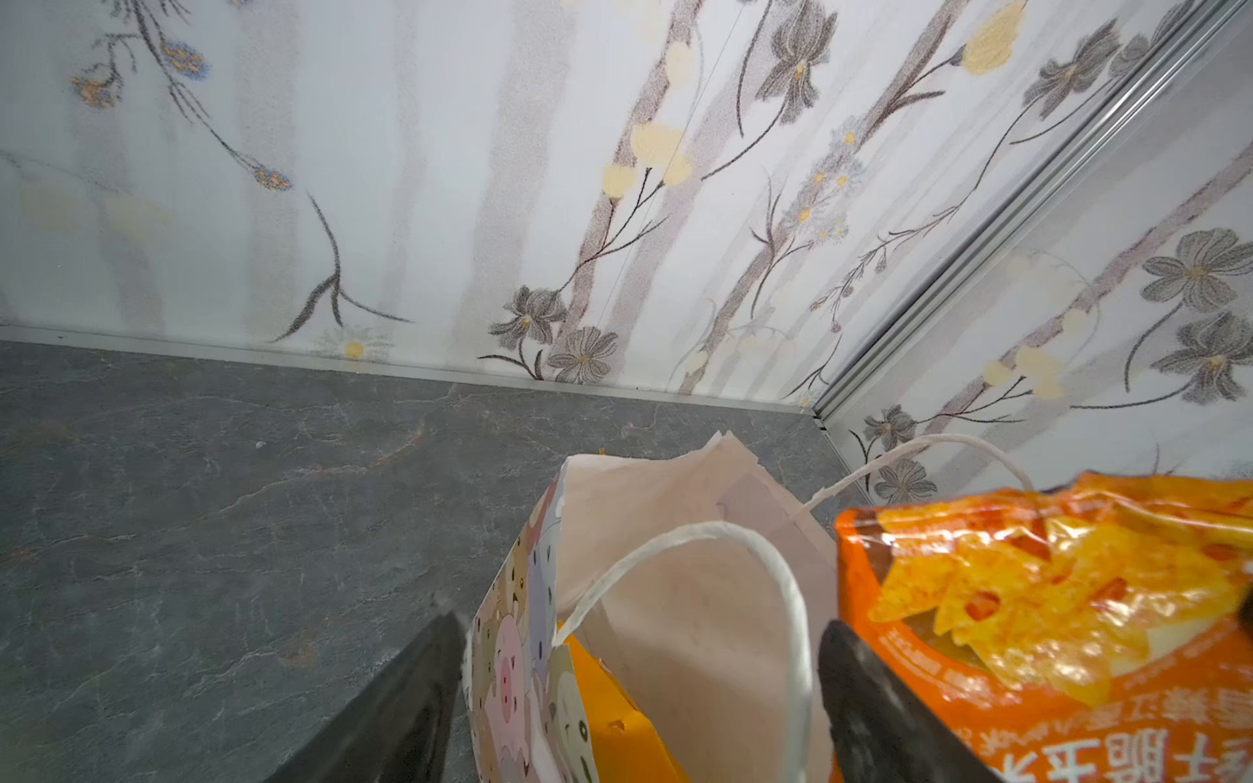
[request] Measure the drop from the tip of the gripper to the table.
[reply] approximately 327 millimetres
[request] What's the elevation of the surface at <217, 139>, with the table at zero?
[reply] approximately 187 millimetres
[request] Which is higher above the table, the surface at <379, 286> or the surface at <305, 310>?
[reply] the surface at <379, 286>
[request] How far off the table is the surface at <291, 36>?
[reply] approximately 275 millimetres
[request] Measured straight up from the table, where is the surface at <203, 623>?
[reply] approximately 0 millimetres
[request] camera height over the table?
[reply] approximately 417 millimetres
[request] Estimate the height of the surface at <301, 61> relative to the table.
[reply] approximately 262 millimetres
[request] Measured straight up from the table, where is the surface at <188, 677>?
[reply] approximately 0 millimetres
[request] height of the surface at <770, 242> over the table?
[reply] approximately 264 millimetres
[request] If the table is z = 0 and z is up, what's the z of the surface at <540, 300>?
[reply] approximately 101 millimetres
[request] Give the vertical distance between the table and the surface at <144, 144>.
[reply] approximately 167 millimetres
